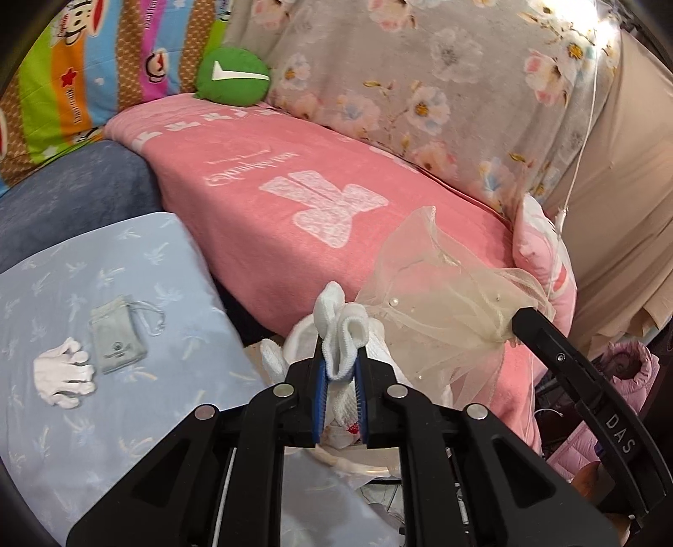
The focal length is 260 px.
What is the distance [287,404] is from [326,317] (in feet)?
0.135

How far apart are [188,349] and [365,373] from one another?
0.915ft

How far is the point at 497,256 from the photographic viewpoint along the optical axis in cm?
62.3

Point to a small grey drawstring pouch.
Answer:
[118, 341]

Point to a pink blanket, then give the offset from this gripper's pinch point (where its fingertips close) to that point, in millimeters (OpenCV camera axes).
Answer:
(295, 202), offset (-90, -173, 345)

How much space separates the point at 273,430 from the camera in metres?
0.060

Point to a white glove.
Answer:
(63,379)

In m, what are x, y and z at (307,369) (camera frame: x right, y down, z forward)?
(-0.013, 0.035, 0.090)

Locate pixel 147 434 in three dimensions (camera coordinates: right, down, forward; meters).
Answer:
(-0.212, 0.174, 0.180)

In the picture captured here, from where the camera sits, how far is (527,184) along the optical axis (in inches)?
26.80

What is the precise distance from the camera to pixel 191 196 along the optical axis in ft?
1.548

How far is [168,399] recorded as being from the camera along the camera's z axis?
219 mm

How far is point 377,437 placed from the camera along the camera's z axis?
6.3 centimetres

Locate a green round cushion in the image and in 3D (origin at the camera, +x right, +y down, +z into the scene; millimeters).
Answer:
(234, 76), at (-464, -852, 793)

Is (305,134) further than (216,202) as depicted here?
Yes

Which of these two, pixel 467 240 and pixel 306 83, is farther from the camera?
pixel 306 83

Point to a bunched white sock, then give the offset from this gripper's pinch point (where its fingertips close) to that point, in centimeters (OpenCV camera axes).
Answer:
(343, 333), offset (0.1, -1.2, -3.1)

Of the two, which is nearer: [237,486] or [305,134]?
[237,486]

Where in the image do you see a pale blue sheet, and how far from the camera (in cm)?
(126,320), 25.4 cm

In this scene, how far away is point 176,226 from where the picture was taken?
400mm

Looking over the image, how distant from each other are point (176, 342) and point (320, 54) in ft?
3.453

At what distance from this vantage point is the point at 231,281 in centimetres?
53.1

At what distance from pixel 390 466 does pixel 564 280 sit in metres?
0.646
